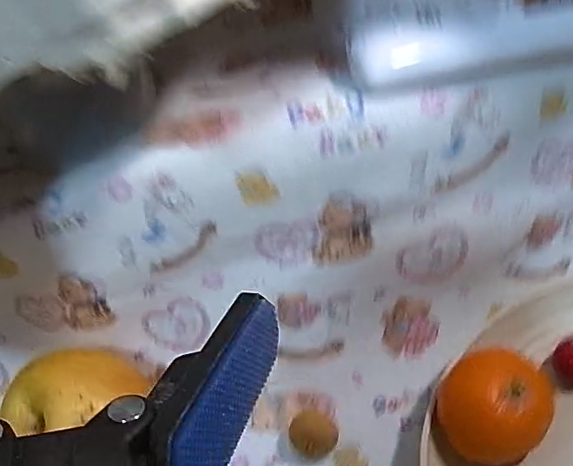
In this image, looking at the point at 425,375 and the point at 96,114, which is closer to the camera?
the point at 96,114

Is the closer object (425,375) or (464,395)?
(464,395)

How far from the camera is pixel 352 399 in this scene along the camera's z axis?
0.27 meters

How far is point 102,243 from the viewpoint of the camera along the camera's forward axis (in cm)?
22.7

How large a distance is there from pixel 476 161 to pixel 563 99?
0.159 ft

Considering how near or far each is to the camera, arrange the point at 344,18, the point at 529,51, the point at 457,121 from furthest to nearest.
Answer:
the point at 344,18
the point at 457,121
the point at 529,51

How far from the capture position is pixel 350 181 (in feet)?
0.72

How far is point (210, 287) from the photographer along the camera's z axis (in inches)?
9.87

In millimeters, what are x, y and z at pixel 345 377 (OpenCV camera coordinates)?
(28, 76, 274)

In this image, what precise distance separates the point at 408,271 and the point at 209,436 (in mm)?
187

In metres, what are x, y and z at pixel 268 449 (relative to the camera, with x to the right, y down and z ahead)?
(-0.015, 0.111, 0.261)

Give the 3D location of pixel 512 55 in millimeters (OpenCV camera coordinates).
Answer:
(87, -70, 187)

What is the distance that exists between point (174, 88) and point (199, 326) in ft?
0.39

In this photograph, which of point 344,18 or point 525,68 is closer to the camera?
point 525,68

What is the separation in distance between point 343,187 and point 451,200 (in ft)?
0.17

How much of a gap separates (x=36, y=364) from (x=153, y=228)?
9.2 centimetres

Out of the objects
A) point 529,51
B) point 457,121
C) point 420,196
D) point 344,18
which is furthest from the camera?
point 344,18

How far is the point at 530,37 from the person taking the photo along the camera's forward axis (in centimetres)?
18.2

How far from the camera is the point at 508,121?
0.686 feet

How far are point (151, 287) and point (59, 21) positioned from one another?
148mm

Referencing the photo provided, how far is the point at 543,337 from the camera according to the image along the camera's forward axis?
0.789ft

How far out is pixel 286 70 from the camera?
239 millimetres

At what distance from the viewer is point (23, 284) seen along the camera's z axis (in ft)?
0.78
